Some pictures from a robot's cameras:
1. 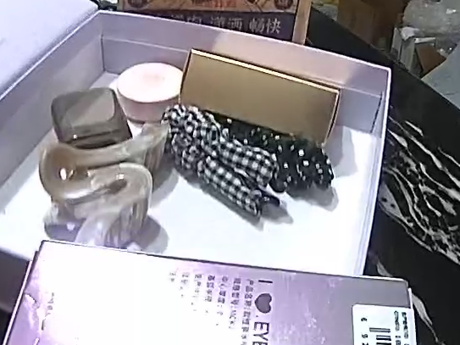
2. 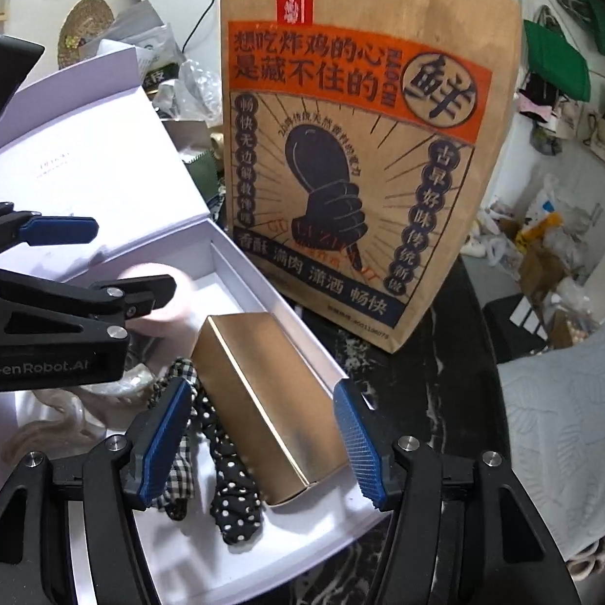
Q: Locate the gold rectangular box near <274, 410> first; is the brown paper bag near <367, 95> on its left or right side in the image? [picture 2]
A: right
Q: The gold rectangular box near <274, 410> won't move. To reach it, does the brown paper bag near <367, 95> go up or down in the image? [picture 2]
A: down
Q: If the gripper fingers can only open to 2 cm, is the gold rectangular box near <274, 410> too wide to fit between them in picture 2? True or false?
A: true
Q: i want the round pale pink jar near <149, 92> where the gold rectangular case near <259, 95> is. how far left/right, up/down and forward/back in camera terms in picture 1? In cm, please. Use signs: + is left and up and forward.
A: [-7, -1, -3]
